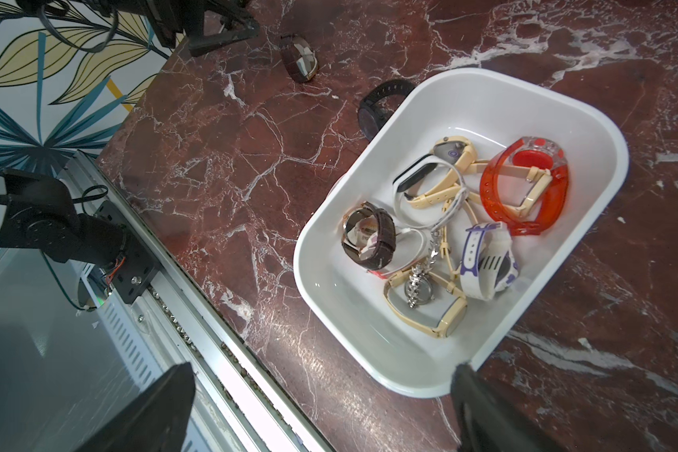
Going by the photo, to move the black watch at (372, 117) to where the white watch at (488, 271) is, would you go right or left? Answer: right
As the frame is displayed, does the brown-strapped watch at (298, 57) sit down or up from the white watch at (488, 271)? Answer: up
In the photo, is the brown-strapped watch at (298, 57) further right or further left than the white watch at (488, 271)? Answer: left
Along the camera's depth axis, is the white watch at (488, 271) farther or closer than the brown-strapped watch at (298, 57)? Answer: closer
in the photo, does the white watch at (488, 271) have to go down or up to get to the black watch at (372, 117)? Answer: up
